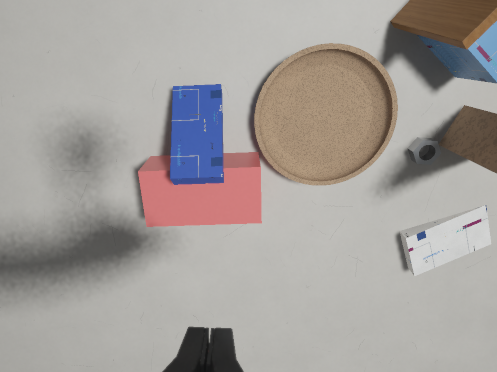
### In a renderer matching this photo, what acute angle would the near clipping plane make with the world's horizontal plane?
22°

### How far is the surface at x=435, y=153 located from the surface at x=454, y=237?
11 cm

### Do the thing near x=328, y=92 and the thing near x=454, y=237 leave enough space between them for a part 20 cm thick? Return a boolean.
false

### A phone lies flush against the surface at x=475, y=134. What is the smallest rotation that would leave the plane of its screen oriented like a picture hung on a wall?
0°

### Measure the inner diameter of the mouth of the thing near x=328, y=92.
13 cm

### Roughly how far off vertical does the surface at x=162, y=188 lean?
90°

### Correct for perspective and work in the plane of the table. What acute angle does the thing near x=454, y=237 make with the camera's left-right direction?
20°

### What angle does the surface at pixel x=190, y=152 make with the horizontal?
40°

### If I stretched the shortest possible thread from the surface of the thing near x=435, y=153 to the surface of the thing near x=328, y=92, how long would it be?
3 cm

